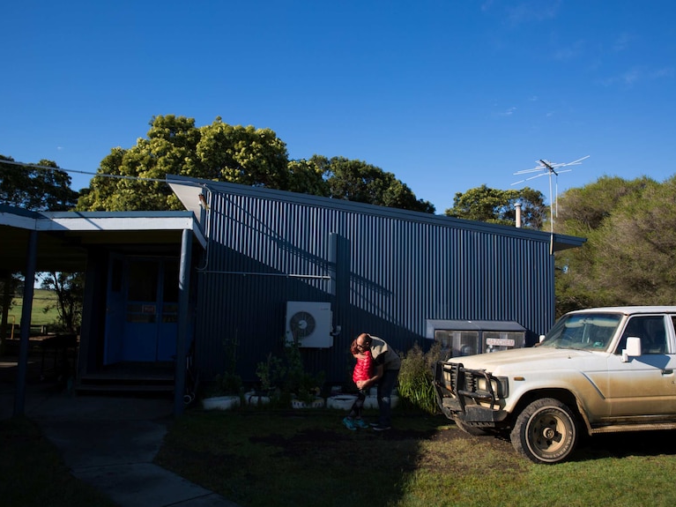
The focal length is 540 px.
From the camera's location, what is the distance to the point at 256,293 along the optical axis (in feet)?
34.4

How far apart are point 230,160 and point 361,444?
63.1ft

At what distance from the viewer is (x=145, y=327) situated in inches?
464

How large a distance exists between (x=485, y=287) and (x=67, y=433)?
856cm

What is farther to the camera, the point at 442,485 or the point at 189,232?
the point at 189,232

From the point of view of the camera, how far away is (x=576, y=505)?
4.77 meters

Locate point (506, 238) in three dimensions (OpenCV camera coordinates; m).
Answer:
(3.89, -0.35, 12.52)

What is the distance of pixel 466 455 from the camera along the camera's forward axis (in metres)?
6.42

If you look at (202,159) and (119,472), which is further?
(202,159)

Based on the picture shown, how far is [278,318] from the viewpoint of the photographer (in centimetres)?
1053

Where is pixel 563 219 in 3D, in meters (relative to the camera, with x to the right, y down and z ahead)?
(11.53, -1.76, 27.61)

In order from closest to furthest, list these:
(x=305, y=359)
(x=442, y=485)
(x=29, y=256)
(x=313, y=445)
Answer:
(x=442, y=485) < (x=313, y=445) < (x=29, y=256) < (x=305, y=359)

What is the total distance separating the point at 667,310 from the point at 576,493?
3046 millimetres

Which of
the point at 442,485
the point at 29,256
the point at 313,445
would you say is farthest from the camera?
the point at 29,256

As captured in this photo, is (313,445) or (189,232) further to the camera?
(189,232)

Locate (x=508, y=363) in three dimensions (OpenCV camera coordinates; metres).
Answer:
(1.99, 1.28, 6.30)

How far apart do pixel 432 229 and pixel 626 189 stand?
739 inches

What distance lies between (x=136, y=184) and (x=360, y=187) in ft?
61.0

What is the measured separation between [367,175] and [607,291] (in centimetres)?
2151

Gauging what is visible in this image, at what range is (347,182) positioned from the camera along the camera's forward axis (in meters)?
38.5

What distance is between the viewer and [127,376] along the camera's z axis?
9.87 m

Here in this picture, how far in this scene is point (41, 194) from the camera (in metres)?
22.9

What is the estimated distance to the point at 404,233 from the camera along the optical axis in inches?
458
